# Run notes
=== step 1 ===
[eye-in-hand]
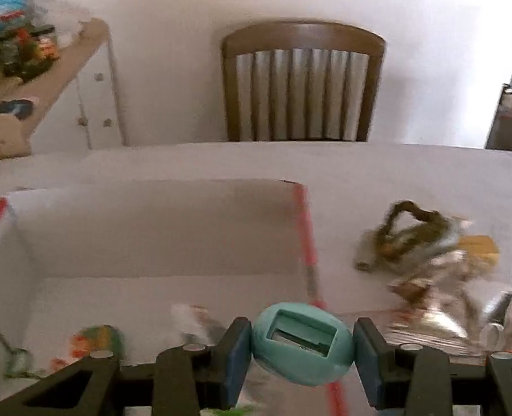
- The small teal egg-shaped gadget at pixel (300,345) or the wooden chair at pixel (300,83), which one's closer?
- the small teal egg-shaped gadget
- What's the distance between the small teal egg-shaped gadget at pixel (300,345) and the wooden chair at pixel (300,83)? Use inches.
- about 43.6 in
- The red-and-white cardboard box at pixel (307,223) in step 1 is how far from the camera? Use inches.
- about 12.2 in
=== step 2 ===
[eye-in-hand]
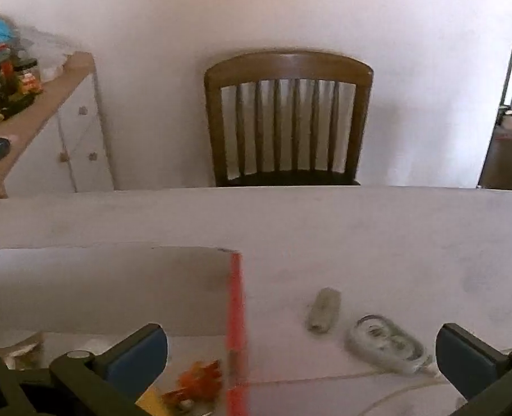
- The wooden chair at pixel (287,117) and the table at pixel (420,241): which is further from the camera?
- the wooden chair
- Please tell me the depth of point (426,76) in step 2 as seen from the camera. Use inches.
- about 46.2 in
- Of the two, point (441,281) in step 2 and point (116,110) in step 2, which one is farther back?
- point (116,110) in step 2
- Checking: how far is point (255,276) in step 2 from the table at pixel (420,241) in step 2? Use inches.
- about 8.2 in
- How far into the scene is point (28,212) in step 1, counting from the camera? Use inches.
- about 14.0 in
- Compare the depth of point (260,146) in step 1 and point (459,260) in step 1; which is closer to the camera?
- point (459,260) in step 1
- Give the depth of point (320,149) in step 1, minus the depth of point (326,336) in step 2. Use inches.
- 8.0 in
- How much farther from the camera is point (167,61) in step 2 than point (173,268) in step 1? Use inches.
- 28.0 in
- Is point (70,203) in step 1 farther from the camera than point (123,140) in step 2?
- no
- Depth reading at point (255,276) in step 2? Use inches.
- about 17.9 in
